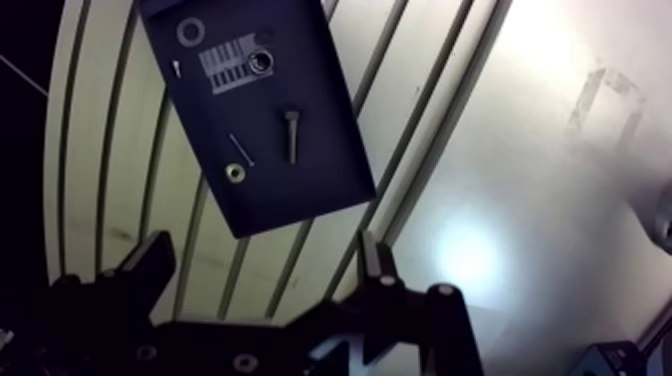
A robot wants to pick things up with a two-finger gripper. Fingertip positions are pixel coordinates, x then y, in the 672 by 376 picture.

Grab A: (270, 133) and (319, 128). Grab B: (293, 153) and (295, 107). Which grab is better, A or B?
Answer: A

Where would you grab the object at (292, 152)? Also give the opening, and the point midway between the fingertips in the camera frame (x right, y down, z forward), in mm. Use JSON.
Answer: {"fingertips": [[274, 136], [313, 137]], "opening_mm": 31, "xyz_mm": [-30, -49, 303]}

